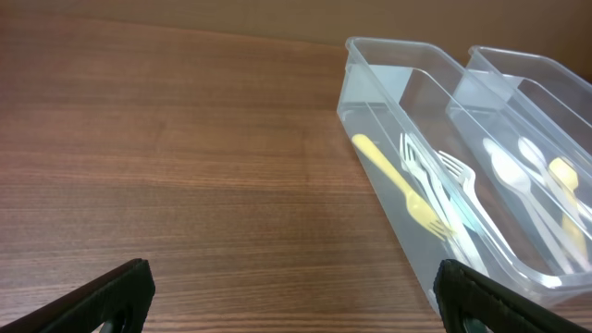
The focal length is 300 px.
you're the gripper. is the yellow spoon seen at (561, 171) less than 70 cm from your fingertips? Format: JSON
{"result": true}
